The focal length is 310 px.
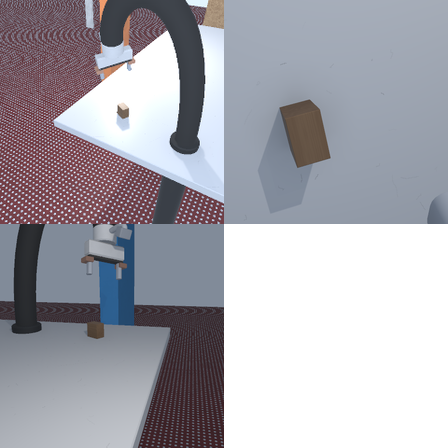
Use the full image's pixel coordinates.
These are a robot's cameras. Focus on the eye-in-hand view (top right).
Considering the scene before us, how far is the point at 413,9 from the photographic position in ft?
0.90

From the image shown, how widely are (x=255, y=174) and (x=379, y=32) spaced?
0.17 m

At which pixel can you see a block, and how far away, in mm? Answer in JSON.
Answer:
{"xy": [305, 133], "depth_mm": 230}

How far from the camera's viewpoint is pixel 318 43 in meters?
0.26

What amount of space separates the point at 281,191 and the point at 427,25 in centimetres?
19.8

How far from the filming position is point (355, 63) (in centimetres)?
27.1

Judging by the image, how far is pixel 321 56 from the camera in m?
0.26

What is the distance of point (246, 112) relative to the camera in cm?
25.4

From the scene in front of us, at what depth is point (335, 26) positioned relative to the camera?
10.20 inches

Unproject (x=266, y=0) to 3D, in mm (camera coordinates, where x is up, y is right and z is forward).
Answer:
(88, -55, 239)

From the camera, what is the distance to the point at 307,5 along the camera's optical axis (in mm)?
249

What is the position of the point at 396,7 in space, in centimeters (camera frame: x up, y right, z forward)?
(9.0, 5.2, 27.0)

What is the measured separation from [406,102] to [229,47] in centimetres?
16.5

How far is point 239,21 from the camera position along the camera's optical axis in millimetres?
237
